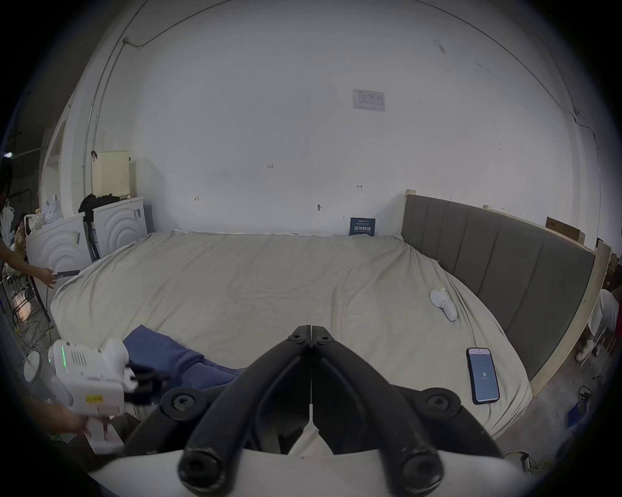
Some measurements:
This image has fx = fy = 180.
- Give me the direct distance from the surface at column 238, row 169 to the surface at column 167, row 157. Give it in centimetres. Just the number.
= 78.7
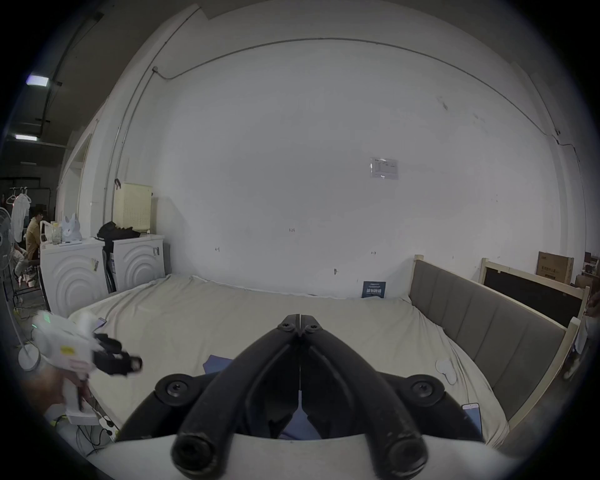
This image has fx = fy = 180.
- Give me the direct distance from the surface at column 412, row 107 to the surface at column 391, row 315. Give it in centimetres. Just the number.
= 166.8
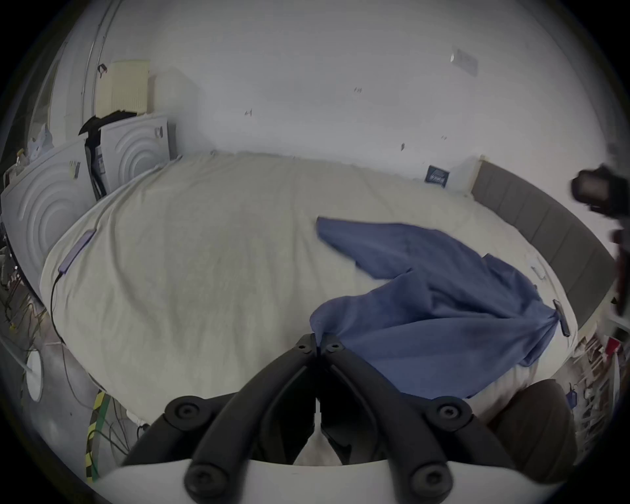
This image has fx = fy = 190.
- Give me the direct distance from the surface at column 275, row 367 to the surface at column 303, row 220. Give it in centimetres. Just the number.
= 34.4
